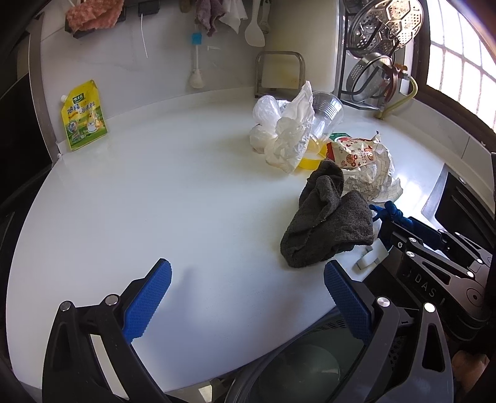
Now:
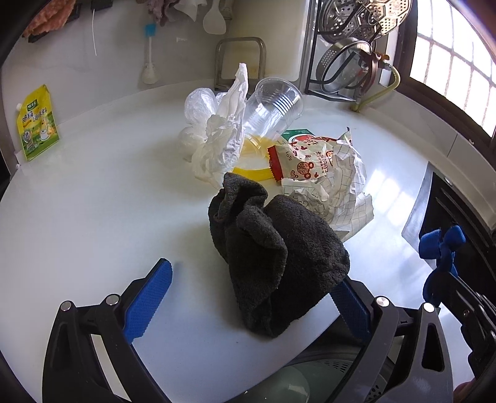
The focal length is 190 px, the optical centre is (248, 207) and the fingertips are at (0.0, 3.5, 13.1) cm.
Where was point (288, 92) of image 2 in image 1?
[332, 102]
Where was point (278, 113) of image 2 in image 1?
[327, 119]
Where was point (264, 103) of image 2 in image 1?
[316, 111]
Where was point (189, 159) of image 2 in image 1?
[261, 150]
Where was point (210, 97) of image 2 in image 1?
[275, 103]
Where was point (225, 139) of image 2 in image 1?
[299, 135]
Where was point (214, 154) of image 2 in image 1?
[290, 145]
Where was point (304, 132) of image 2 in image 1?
[343, 135]
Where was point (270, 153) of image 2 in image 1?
[327, 147]
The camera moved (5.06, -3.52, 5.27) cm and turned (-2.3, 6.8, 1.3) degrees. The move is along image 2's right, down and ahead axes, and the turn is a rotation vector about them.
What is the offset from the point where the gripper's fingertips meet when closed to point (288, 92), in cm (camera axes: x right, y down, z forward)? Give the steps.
In image 1: (332, 102)
Lens distortion: too large to triangulate
Depth ≈ 19.2 cm
Right of the camera ≈ 4.8 cm
Down from the camera ≈ -13.7 cm
From the fingertips = (right, down, depth) − fingertips = (4.8, -13.7, 19.2) − (0.0, 3.5, 13.1) = (4.8, -17.2, 6.1) cm
Would the fingertips close on that exact spot? no
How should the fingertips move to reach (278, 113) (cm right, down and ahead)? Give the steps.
In image 1: (327, 119)
Lens distortion: too large to triangulate
Depth ≈ 19.2 cm
Right of the camera ≈ 3.4 cm
Down from the camera ≈ -10.4 cm
From the fingertips = (right, down, depth) − fingertips = (3.4, -10.4, 19.2) − (0.0, 3.5, 13.1) = (3.4, -13.9, 6.1) cm
Would the fingertips close on that exact spot? no
